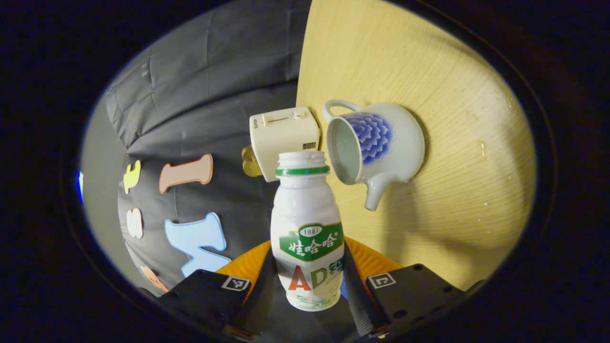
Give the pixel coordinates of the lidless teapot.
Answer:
(381,143)

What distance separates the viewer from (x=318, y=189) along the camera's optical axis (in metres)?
0.097

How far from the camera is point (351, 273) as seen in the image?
0.075 metres

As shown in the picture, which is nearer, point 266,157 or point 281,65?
point 266,157

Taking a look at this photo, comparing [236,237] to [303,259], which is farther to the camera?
[236,237]

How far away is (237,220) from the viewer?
48.0 cm

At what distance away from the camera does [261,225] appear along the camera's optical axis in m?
0.481

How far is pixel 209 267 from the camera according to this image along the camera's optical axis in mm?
380

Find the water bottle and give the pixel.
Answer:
[307,238]

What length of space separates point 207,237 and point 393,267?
1.938ft

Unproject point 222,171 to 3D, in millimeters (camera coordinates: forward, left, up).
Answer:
(550, 332, 14)

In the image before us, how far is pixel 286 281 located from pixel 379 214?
0.186 metres

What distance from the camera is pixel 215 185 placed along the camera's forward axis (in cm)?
52.1

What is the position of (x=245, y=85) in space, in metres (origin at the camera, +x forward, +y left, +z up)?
(0.494, 0.245, 0.420)

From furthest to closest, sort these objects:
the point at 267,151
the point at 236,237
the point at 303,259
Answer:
1. the point at 236,237
2. the point at 267,151
3. the point at 303,259

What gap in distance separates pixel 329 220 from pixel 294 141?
0.276m

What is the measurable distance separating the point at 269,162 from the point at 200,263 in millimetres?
524

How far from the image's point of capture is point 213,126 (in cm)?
61.7

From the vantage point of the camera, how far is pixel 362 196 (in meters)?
0.262
